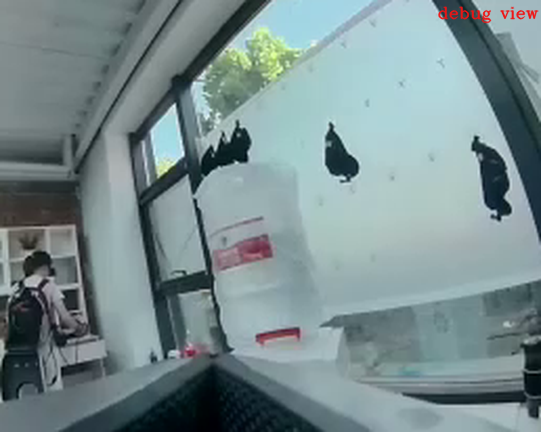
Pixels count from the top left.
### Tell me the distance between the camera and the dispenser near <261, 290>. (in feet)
Relative to the camera, the dispenser near <261, 290> sits at a depth of 2.4 feet.

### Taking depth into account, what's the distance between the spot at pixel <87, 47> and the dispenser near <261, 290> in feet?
A string stretched from the spot at pixel <87, 47> to the dispenser near <261, 290> would measure 8.0 feet.

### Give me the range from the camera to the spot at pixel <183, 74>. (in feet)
In camera coordinates, the spot at pixel <183, 74> has a depth of 7.4 feet.

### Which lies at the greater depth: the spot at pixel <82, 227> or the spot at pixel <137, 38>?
Comparing the spot at pixel <137, 38> and the spot at pixel <82, 227>, the more distant object is the spot at pixel <82, 227>.

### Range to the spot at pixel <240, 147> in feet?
The distance between the camera and the spot at pixel <240, 147> comes out to 6.2 feet.

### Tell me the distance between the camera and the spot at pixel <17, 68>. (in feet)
The spot at pixel <17, 68> appears at a camera distance of 6.3 feet.

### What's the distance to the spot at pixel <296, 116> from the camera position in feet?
Along the camera's viewing axis, the spot at pixel <296, 116> is 5.2 feet out.

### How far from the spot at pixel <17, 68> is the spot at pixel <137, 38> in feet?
The distance from the spot at pixel <137, 38> to the spot at pixel <17, 68> is 3.7 feet.

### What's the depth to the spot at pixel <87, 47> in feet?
The distance between the camera and the spot at pixel <87, 47> comes out to 6.7 feet.

